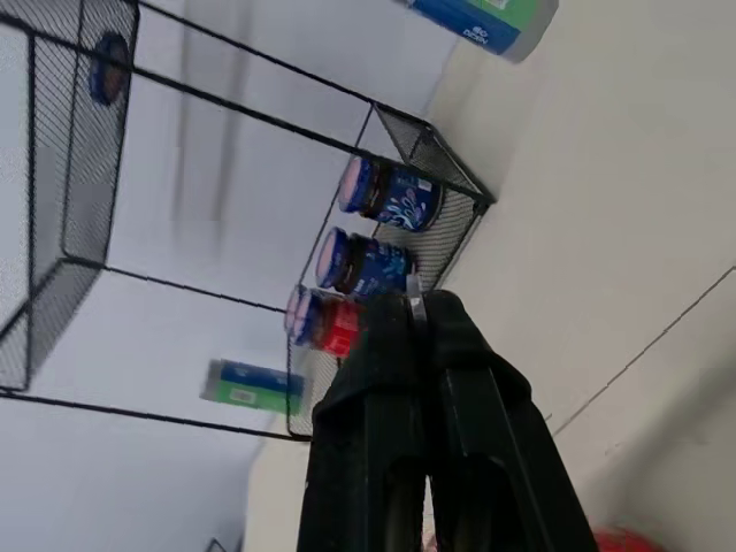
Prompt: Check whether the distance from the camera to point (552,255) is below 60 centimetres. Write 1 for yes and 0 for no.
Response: 1

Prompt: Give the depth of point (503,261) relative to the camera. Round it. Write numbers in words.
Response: Thirty centimetres.

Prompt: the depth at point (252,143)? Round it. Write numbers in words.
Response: Fifty-one centimetres.

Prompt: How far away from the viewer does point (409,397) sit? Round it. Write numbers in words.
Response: Six centimetres.

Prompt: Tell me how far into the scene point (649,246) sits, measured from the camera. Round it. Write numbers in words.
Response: Twenty centimetres.

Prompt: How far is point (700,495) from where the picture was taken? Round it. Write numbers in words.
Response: Sixteen centimetres.

